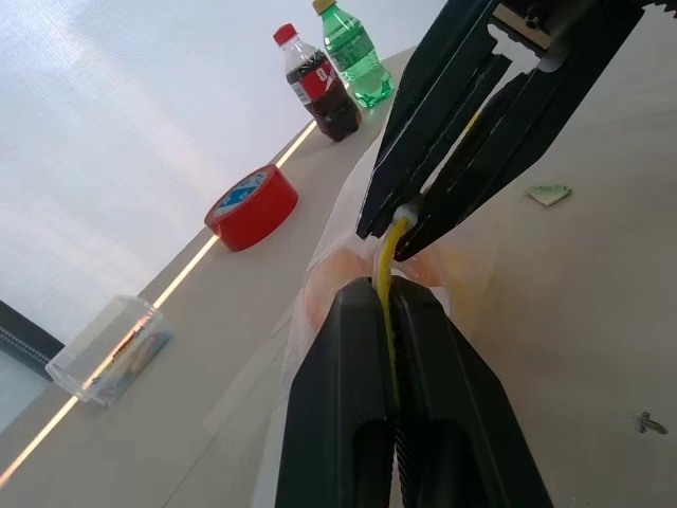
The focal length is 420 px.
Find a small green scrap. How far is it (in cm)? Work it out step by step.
Position in the image: (549, 193)
Opposite edges: (530, 197), (570, 194)
Apparent span = sqrt((570 - 530)^2 + (197 - 194)^2) = 40 px
Physical span ≈ 2.2 cm
Depth = focal length * physical span / apparent span = 420 * 2.2 / 40 = 23.1 cm
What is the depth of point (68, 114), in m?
0.69
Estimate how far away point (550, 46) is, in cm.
10.2
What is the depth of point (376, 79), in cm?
60.2
